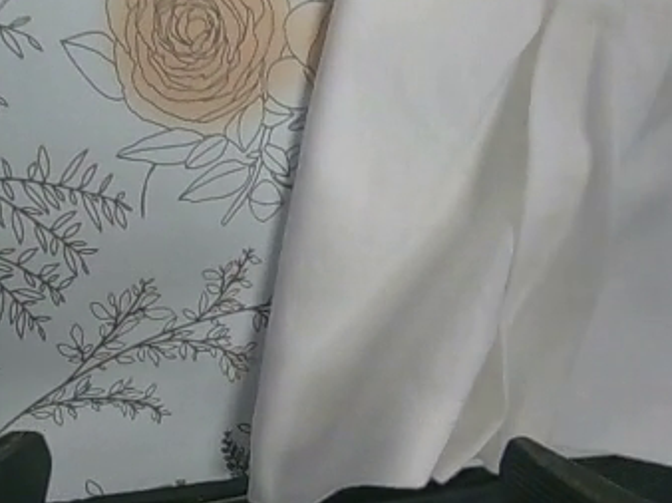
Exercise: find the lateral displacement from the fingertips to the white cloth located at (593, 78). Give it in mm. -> right 85
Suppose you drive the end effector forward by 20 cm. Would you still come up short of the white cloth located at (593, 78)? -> Nope.
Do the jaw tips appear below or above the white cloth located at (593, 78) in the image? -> Below.
